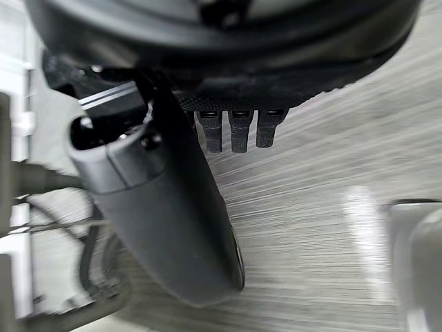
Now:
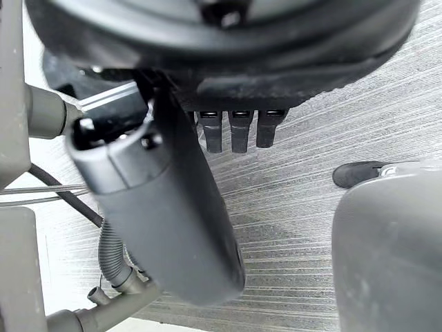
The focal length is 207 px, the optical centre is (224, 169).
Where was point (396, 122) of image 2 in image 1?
[318, 174]
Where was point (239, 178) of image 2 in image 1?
hidden
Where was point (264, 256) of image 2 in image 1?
hidden
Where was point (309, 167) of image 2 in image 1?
[256, 206]
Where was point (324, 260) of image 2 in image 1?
[266, 289]
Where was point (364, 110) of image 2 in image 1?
[295, 162]
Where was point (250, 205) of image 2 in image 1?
hidden
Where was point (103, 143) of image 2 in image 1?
on the gripper
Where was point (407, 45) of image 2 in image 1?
[329, 110]
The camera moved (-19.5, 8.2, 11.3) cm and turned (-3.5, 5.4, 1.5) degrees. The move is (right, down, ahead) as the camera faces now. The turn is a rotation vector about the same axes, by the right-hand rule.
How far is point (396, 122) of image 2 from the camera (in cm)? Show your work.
In image 1: (318, 174)
Lens distortion: small
With the camera's turn undone = (318, 174) rotated by (3.5, -5.4, -1.5) degrees = (295, 159)
Disparity in x = 295 − 396 = -101 px
Pixels from centre = 295 − 224 = 71 px
Depth = (focal length × move right − pixels from centre × move ahead) / disparity = (207 × (-19.5) − 71 × 11.3) / (-101) = (-4036.5 − 802.3) / (-101) = -4838.8 / (-101) = 47.9 cm
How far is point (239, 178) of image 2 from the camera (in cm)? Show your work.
In image 1: hidden, so can't triangulate
Depth by eye ≈ 68.2 cm
